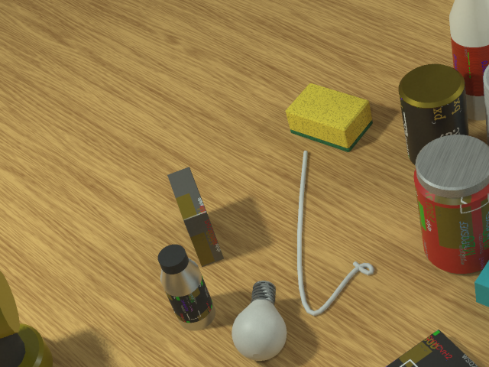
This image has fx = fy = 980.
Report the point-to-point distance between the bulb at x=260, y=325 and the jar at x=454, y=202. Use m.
0.230 meters
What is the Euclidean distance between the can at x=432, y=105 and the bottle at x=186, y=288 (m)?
0.337 meters
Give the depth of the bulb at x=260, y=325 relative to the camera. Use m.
0.996 meters
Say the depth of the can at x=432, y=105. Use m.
1.085 meters
